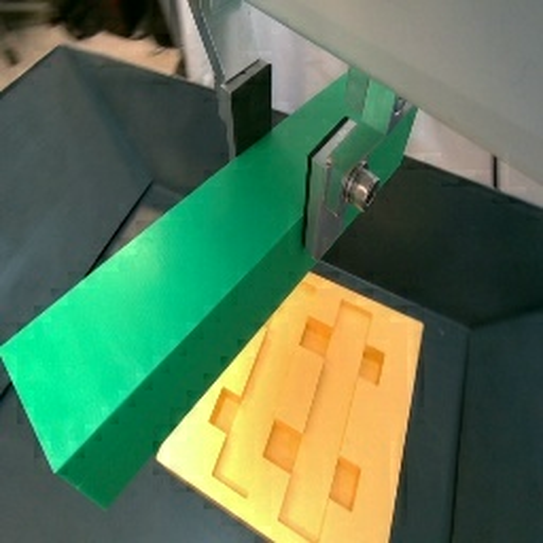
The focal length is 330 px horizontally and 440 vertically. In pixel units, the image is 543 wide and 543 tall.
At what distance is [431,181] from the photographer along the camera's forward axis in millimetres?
361

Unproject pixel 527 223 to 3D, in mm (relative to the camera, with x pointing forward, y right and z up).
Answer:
(338, 270, 37)

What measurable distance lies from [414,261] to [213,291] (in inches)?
15.31

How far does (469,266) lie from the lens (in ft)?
1.300

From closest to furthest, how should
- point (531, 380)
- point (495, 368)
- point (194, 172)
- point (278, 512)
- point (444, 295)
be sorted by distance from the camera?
1. point (278, 512)
2. point (531, 380)
3. point (495, 368)
4. point (444, 295)
5. point (194, 172)

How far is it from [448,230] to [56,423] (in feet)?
1.333

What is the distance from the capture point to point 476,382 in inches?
15.75

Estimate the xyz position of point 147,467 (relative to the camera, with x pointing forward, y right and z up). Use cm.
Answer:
(38.2, -13.7, -17.2)

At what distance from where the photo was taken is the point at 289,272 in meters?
0.134

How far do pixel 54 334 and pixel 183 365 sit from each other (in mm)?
38

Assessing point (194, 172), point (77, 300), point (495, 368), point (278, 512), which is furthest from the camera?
point (194, 172)

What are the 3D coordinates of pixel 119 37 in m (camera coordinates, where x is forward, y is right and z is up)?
(1.922, -0.854, 1.031)

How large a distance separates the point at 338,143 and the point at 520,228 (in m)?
0.337

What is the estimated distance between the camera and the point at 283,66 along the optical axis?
1.788 ft

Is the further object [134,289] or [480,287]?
[480,287]

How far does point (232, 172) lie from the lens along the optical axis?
13.4 cm

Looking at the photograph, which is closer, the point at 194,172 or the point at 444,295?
the point at 444,295

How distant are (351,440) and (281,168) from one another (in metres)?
0.274

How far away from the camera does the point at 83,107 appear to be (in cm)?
51.5

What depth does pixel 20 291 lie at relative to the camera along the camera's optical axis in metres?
0.444

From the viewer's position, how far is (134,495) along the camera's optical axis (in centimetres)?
37.0

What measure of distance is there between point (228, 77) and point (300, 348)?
0.291 meters

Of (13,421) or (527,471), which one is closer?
(527,471)
